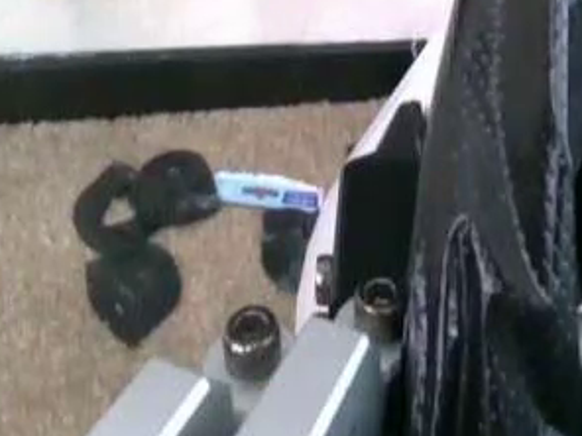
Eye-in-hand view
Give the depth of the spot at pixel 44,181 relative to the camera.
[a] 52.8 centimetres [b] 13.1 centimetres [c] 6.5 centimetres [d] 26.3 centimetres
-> a
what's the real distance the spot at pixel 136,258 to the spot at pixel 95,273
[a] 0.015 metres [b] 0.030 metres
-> b
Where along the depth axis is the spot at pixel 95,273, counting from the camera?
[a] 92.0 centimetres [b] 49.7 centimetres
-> b
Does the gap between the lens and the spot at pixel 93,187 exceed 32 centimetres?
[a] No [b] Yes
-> b
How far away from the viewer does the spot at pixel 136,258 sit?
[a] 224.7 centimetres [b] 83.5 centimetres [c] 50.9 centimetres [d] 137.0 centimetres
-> c
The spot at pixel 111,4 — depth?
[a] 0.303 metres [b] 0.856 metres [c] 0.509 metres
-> c
